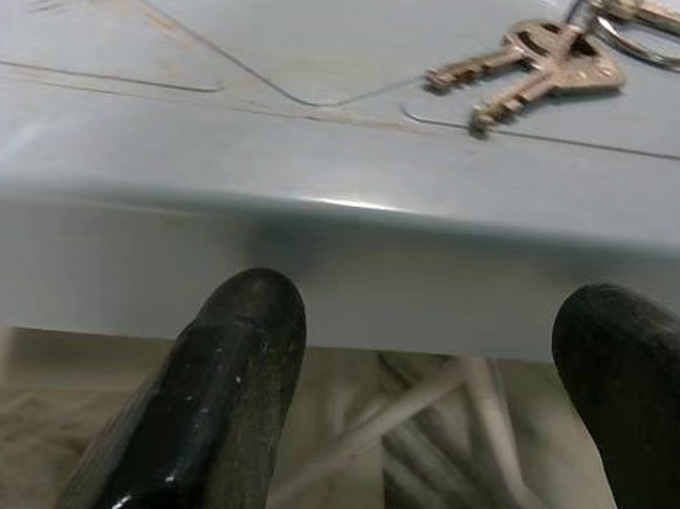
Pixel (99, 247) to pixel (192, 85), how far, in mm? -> 41 mm
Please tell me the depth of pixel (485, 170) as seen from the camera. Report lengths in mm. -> 120 mm
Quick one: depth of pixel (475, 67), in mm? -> 143 mm
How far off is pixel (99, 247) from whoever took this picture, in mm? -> 110 mm
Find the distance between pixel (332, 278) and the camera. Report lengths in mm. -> 114 mm
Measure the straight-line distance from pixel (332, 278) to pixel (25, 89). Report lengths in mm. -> 70 mm
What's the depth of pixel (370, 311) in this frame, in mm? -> 120 mm
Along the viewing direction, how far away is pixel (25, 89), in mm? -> 120 mm
